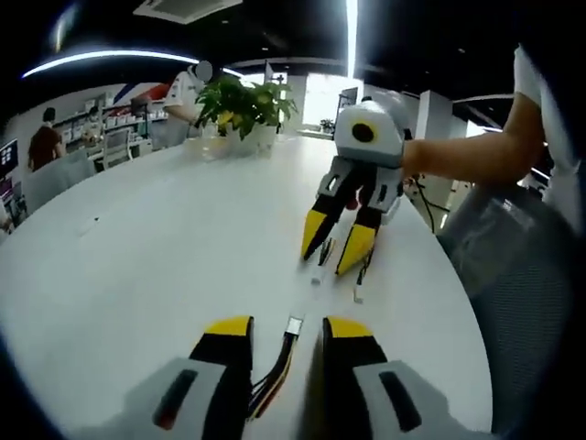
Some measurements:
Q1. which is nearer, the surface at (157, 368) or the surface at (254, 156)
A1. surface at (157, 368)

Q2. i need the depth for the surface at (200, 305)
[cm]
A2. 14.0

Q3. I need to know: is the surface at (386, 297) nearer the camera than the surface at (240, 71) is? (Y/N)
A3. Y.

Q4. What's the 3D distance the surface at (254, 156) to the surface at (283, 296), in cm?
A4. 61.2

